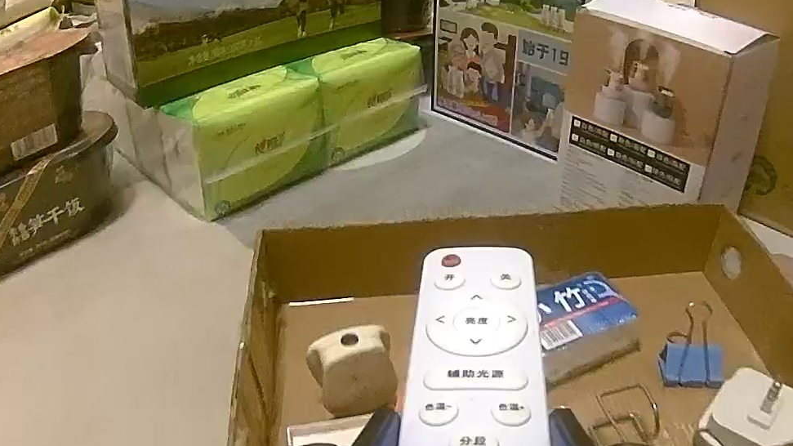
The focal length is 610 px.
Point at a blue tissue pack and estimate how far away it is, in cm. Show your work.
Position in the image: (587, 320)
Edges: (573, 277), (597, 366)
Size in pixels = sqrt((597 - 573)^2 + (366 - 277)^2) = 92 px
Real size ≈ 6.0 cm
Distance = focal length * real size / size in pixels = 610 * 6.0 / 92 = 39.8 cm
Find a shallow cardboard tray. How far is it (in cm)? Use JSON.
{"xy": [493, 228], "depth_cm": 39.7}
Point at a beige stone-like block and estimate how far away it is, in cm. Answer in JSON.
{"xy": [352, 371], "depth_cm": 30.9}
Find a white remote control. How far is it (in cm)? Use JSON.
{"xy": [474, 402], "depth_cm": 14.9}
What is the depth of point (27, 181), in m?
0.383
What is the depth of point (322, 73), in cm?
51.5
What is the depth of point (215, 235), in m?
0.465
